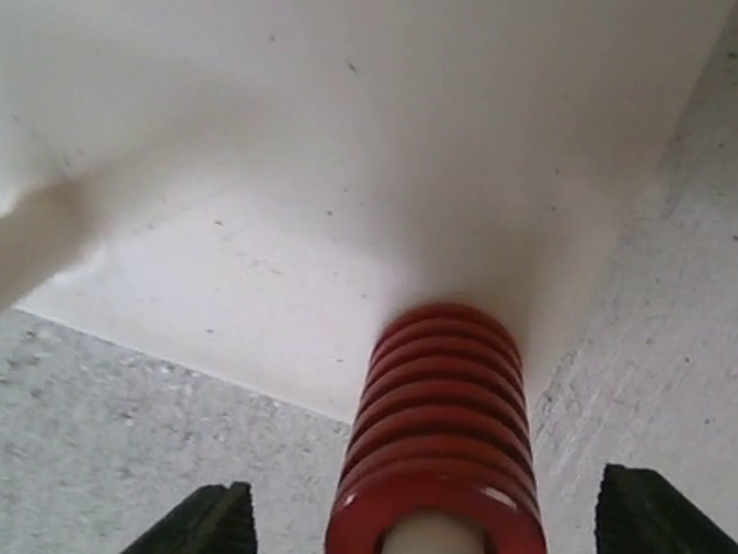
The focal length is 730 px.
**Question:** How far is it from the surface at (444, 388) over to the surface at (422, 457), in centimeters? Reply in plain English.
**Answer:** The surface at (444, 388) and the surface at (422, 457) are 2.1 cm apart.

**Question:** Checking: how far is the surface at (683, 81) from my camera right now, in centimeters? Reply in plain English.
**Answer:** The distance between the lens and the surface at (683, 81) is 12.8 cm.

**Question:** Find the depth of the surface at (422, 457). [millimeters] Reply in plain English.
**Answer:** From where the picture was taken, the surface at (422, 457) is about 95 mm away.

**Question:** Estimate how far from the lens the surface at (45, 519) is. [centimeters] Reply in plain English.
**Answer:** Seen from the camera, the surface at (45, 519) lies at a depth of 19.0 cm.

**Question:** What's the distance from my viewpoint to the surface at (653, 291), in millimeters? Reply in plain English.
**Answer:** In camera coordinates, the surface at (653, 291) has a depth of 147 mm.

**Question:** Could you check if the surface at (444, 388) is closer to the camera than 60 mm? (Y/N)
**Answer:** N

